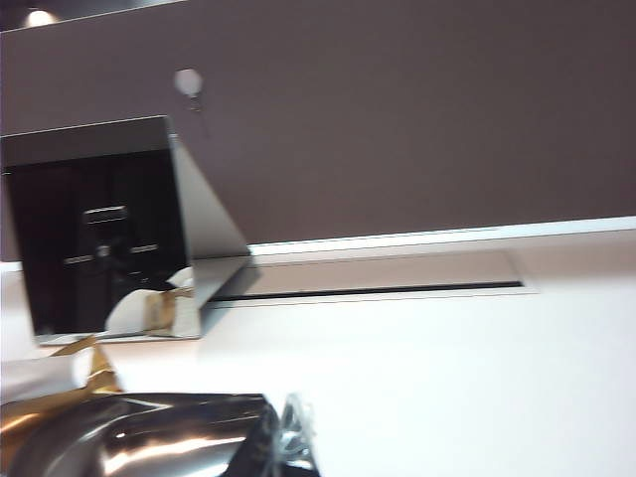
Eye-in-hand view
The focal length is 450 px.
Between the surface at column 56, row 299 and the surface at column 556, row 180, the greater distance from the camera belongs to the surface at column 556, row 180.
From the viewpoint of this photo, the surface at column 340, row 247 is 652mm away.
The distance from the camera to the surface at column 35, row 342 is 513mm.
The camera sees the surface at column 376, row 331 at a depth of 449mm.
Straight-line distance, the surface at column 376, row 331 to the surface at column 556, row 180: 323mm.
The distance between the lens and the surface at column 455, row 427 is 322mm.
